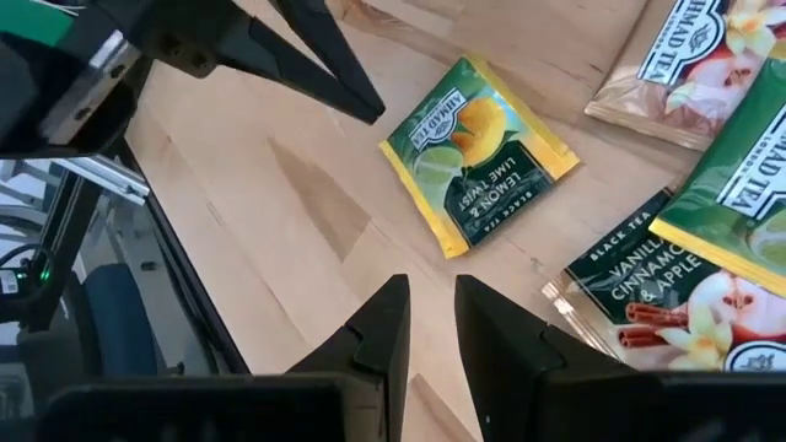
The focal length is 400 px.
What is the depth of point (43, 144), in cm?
13.6
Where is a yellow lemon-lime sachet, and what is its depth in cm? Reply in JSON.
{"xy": [479, 157], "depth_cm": 17.1}
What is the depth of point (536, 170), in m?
0.156
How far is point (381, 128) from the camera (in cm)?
21.2
